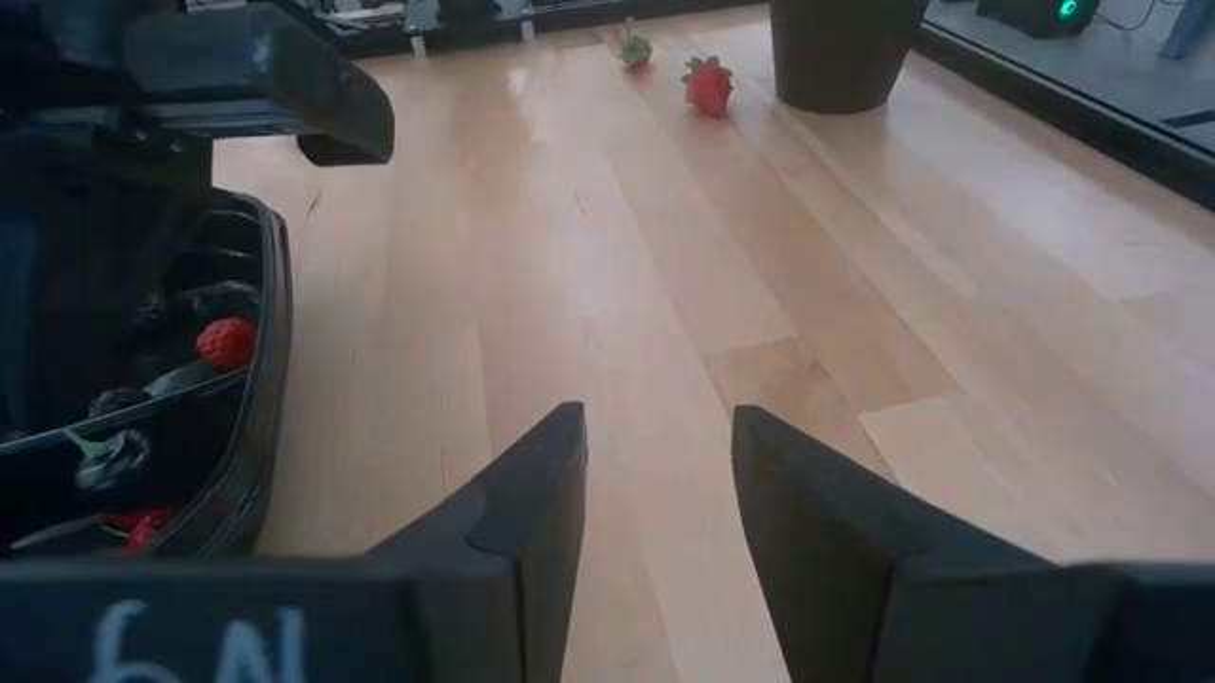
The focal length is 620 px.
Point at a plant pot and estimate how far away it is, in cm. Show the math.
Location: (841, 38)
Edge pixels: (775, 56), (904, 56)
Span in pixels = 904 - 775 = 129 px
True span ~ 8.4 cm
Distance = focal length * true span / span in pixels = 620 * 8.4 / 129 = 40.4 cm
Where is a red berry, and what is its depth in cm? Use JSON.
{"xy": [224, 342], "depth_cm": 26.9}
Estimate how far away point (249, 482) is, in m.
0.182
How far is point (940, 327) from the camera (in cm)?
26.8
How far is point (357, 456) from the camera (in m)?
0.239
